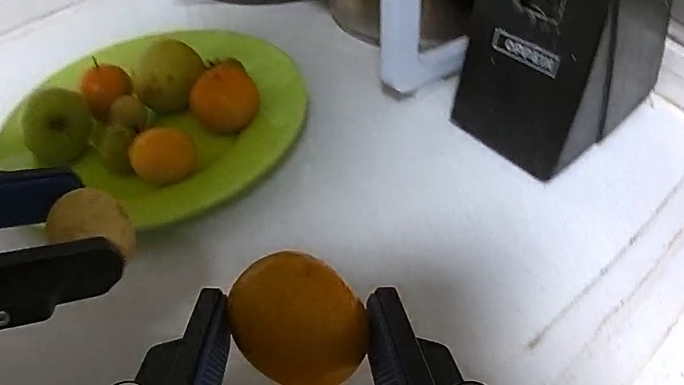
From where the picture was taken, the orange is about 105mm away.
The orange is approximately 36mm in width.
